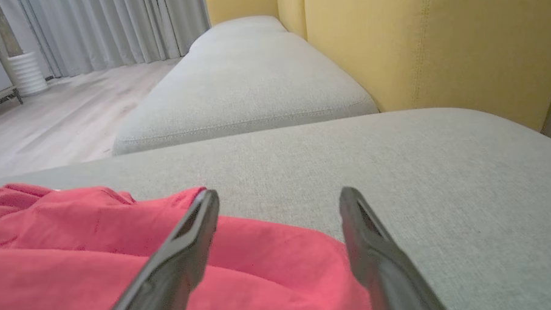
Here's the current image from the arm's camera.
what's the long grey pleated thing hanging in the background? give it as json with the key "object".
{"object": "curtain"}

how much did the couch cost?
i can't tell the price of the couch from a photo.

What's the extra depth of point (x=253, y=87) beyond point (x=366, y=213)? A rough figure will do.
22 inches

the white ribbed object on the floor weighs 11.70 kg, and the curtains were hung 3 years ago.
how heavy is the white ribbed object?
the white ribbed object weighs 11.70 kg.

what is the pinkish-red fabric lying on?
the grey seat cushion

How far from the camera would you say the spot near (x=432, y=10) is? A rough figure will do.
19 inches

